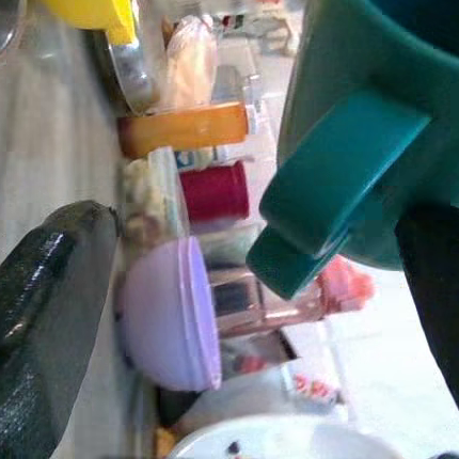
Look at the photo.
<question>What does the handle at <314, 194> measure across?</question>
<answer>0.015 m.</answer>
